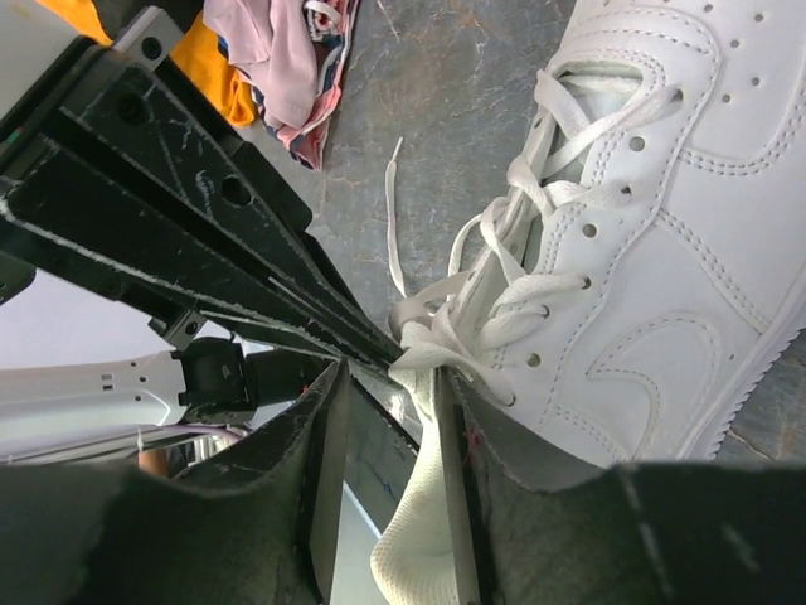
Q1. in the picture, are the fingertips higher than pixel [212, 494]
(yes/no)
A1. Yes.

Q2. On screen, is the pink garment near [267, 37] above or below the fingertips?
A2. Above.

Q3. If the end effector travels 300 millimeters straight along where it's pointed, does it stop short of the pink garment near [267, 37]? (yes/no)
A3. Yes.

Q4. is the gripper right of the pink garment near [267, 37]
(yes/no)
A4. Yes.

